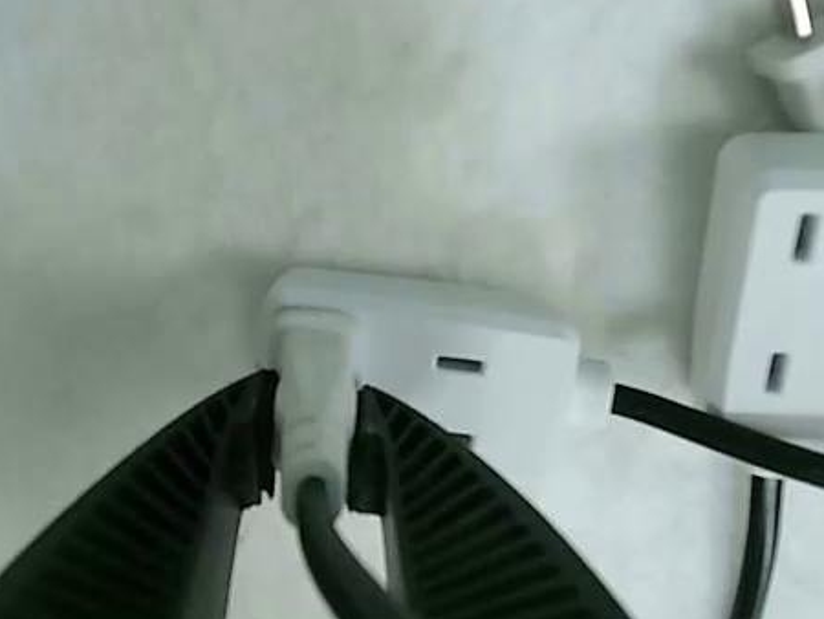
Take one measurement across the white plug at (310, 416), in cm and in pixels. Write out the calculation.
Actual span ≈ 1.2 cm
Edge pixels: (275, 416), (356, 416)
Apparent span = 356 - 275 = 81 px
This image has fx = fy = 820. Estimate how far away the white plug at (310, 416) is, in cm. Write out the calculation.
Distance = focal length × actual span / apparent span = 820 × 1.2 / 81 = 12.1 cm
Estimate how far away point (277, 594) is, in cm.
15.9
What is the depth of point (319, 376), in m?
0.127
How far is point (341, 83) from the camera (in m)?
0.129
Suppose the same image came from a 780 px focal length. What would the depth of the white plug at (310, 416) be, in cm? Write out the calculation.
Distance = focal length × actual span / apparent span = 780 × 1.2 / 81 = 11.6 cm
